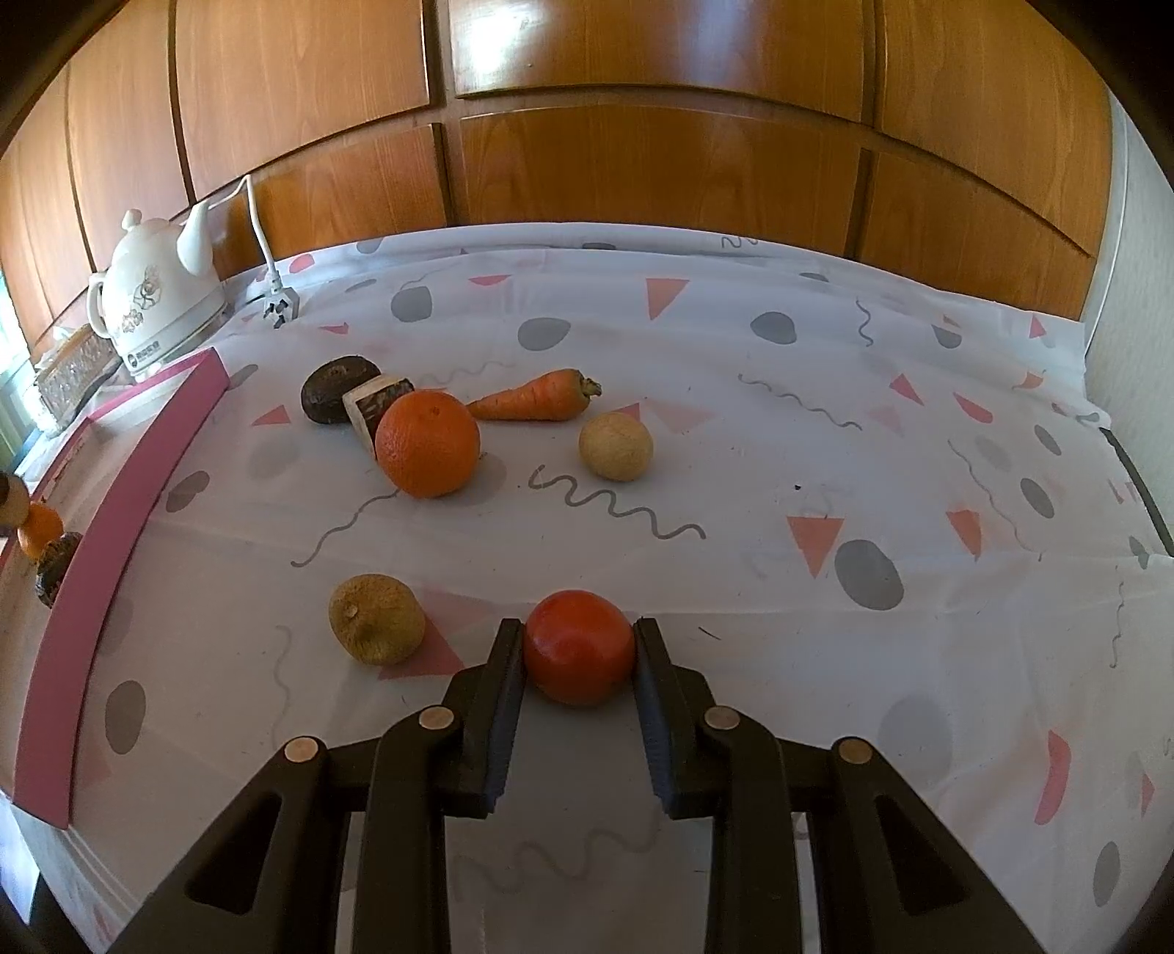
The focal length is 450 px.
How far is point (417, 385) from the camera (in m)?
0.215
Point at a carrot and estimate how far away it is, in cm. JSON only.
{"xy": [560, 395], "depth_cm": 18.2}
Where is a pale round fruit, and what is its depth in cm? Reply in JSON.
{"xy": [376, 617], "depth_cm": 10.6}
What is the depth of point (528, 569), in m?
0.140
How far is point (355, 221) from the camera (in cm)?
35.6
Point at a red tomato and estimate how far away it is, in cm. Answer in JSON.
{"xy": [580, 643], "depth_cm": 10.2}
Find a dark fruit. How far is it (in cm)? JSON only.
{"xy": [340, 376], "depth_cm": 18.9}
